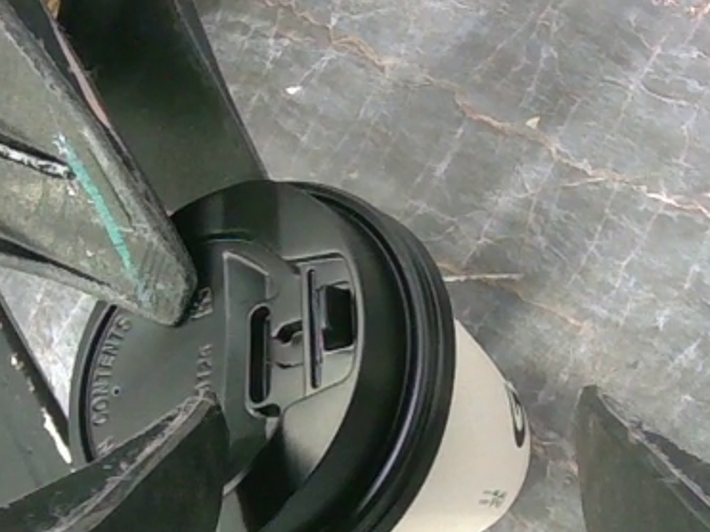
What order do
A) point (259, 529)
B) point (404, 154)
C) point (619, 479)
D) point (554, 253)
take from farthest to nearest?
point (404, 154) → point (554, 253) → point (259, 529) → point (619, 479)

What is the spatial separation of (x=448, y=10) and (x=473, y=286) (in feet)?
0.370

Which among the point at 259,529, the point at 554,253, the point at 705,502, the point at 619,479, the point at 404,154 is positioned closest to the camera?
the point at 705,502

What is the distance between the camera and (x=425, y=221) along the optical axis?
0.295 metres

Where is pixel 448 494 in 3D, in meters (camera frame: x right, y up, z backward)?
(0.023, -0.055, -0.195)

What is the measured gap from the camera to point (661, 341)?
243 millimetres

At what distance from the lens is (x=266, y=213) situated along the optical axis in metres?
0.174

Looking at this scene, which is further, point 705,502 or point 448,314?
point 448,314

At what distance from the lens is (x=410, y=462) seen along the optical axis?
0.511ft

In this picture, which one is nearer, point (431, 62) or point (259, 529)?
point (259, 529)

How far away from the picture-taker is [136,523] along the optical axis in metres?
0.100

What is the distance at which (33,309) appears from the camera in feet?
1.232

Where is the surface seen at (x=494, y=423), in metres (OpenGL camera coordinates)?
(0.037, -0.041, -0.212)

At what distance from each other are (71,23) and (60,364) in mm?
175

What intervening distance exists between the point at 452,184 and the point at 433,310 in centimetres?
14.0

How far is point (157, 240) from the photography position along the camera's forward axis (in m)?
0.172

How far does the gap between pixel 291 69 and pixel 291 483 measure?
0.233 m

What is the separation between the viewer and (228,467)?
0.489 feet

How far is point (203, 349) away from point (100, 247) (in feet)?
0.099

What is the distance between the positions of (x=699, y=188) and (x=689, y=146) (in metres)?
0.015

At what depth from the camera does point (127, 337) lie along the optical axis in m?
0.184

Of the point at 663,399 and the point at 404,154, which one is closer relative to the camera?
the point at 663,399

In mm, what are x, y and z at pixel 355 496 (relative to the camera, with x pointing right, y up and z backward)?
(0, -44, -154)
